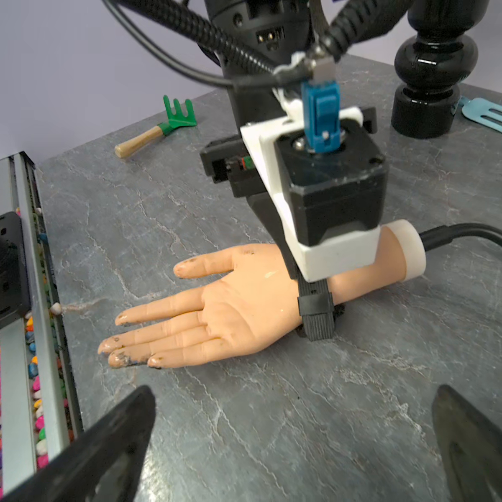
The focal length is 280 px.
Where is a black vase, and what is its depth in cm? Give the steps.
Pixel: (437, 56)
Edges: (395, 57), (470, 72)
Apparent size = √((470 − 395)² + (72 − 57)²) = 76 px
Physical size ≈ 9.7 cm
Depth = focal length × physical size ÷ apparent size = 280 × 9.7 ÷ 76 = 35.7 cm
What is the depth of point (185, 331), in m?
0.210
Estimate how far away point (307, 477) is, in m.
0.183
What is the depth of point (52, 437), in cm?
21.6
